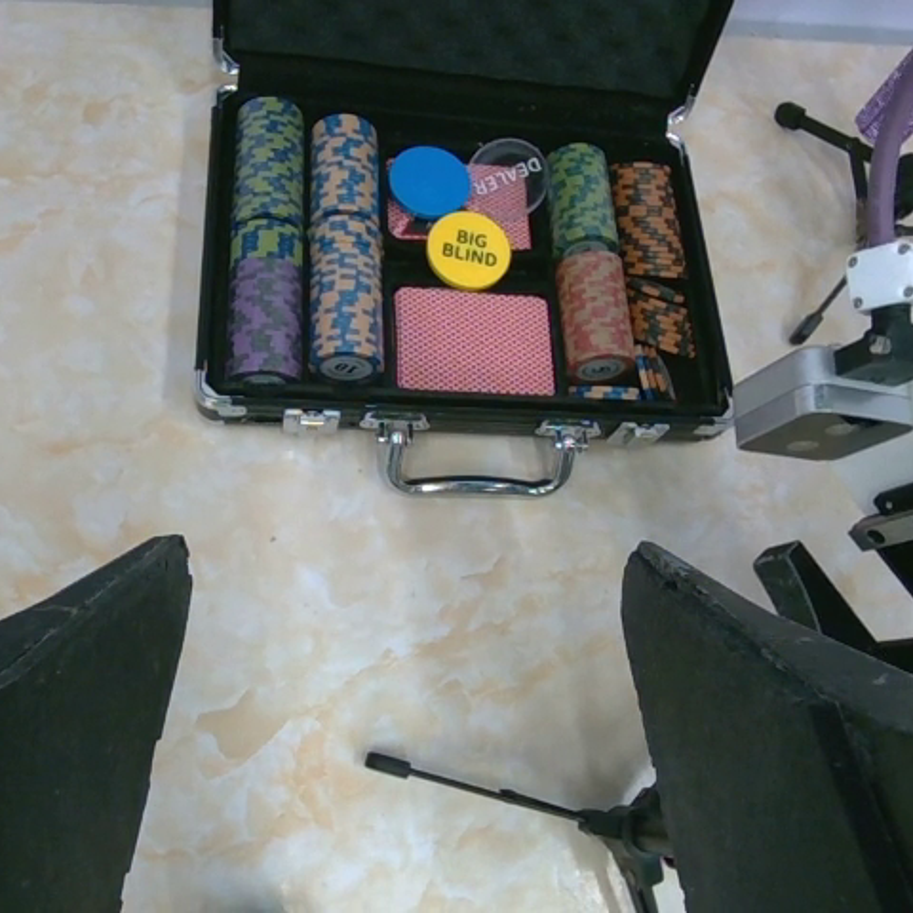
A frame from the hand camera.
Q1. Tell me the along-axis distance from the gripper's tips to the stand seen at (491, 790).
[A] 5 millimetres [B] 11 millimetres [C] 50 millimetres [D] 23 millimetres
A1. C

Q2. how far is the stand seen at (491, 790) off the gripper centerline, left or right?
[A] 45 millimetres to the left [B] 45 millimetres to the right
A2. B

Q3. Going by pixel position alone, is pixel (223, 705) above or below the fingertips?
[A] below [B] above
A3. A

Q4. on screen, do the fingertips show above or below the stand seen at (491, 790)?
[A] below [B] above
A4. B

